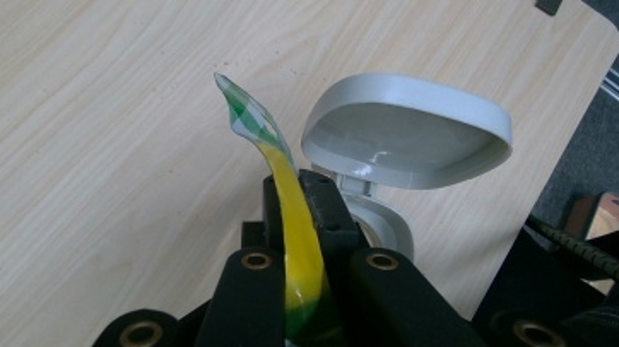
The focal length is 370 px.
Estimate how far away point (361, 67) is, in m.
0.321
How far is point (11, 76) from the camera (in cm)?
28.7
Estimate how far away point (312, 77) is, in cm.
31.4
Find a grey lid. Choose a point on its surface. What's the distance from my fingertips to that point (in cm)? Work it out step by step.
Where the fingertips would meet: at (295, 202), depth: about 11.4 cm
Grey lid: at (407, 130), depth: about 15.3 cm
Ahead = object depth - fingertip depth = 15.3 - 11.4 = 3.9 cm
Right of the fingertips: about 5.0 cm
Down from the fingertips: about -2.7 cm
Total distance = sqrt(ahead^2 + right^2 + down^2) = sqrt(3.9^2 + 5.0^2 + (-2.7)^2) = 6.9 cm
